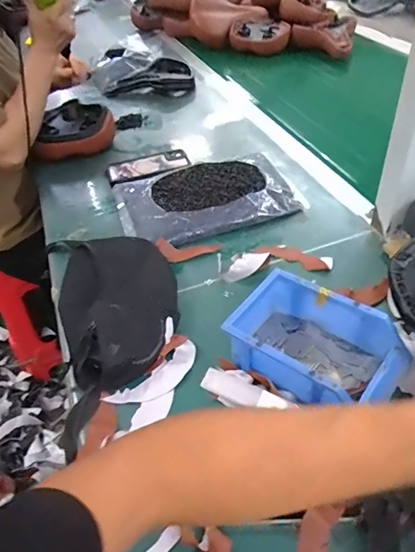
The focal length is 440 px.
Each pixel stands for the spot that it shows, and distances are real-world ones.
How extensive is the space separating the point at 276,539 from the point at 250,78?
1500 millimetres

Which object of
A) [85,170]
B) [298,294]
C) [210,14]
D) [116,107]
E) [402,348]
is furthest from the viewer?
[210,14]

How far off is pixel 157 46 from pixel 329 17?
2.240 ft

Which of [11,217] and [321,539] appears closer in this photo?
[321,539]

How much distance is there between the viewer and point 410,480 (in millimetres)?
267

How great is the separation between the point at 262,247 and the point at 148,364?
0.889 feet

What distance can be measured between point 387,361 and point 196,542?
0.27 m

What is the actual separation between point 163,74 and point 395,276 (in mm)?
1099

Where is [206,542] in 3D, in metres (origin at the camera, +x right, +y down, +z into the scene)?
(-0.001, 0.245, 0.397)

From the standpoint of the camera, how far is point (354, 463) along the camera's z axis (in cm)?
27.1

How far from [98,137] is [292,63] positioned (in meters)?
0.85

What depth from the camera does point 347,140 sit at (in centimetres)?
139.6

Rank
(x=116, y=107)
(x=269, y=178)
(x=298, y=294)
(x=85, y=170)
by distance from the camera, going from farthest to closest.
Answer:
(x=116, y=107), (x=85, y=170), (x=269, y=178), (x=298, y=294)

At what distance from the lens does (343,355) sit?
51.7 cm

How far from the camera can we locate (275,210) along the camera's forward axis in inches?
29.74

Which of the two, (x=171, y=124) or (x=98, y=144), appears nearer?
(x=98, y=144)

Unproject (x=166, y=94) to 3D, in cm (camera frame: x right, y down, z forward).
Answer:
(-11.8, -52.1, 127.8)

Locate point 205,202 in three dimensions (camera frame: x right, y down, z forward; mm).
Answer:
(-3, -127, 768)

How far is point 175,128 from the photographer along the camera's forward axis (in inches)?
46.93

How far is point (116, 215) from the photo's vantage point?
2.657 feet

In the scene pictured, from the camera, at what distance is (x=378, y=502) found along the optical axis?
39.8cm

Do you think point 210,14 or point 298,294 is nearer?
point 298,294

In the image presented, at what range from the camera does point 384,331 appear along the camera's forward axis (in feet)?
1.61
